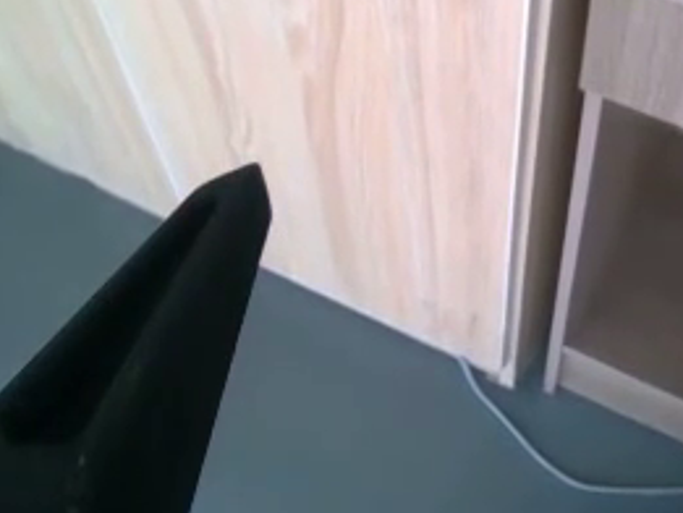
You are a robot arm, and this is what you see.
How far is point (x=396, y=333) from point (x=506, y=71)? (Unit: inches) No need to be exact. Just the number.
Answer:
25
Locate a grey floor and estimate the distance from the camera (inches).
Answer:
(x=336, y=498), 43 inches
